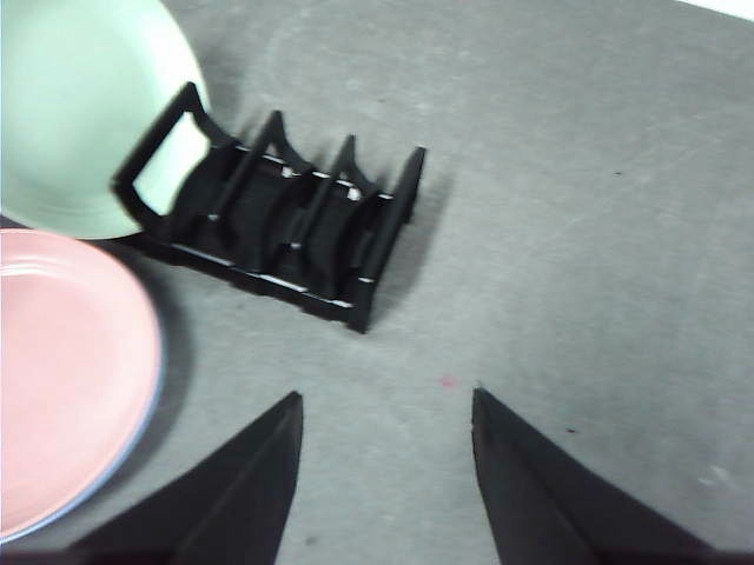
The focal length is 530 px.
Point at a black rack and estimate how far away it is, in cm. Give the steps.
Position in the image: (255, 217)
Opposite edges: (231, 282), (284, 134)
Size in pixels = sqrt((284 - 231)**2 + (282 - 134)**2) = 157 px
Real size ~ 11.8 cm
Depth = focal length * real size / size in pixels = 530 * 11.8 / 157 = 39.8 cm
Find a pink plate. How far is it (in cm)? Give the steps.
Position in the image: (79, 353)
Opposite edges: (80, 243), (80, 500)
Size in pixels = 500 - 243 = 257 px
Real size ~ 16.7 cm
Depth = focal length * real size / size in pixels = 530 * 16.7 / 257 = 34.4 cm
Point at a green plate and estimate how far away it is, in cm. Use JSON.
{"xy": [92, 67], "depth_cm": 38.7}
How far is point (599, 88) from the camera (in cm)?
53.0
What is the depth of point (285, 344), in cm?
37.9
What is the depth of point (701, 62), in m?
0.563
